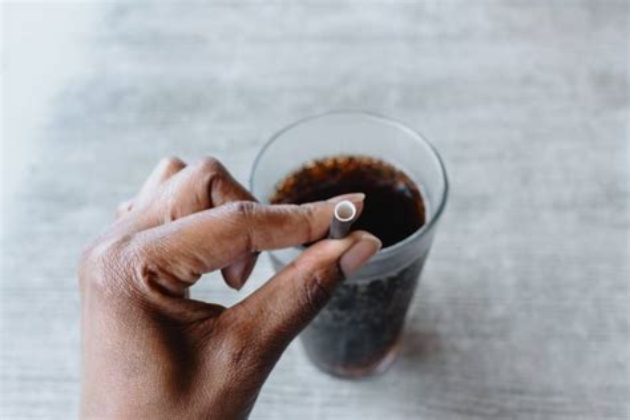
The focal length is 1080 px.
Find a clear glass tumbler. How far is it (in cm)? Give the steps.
Position in the image: (391, 269)
Edges: (351, 112), (370, 372)
Span in pixels = sqrt((370 - 351)^2 + (372 - 112)^2) = 261 px
Actual span: about 12.5 cm
Depth = focal length * actual span / span in pixels = 1080 * 12.5 / 261 = 51.7 cm
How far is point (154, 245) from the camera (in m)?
0.420
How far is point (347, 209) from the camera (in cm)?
43.3
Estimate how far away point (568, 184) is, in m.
0.615
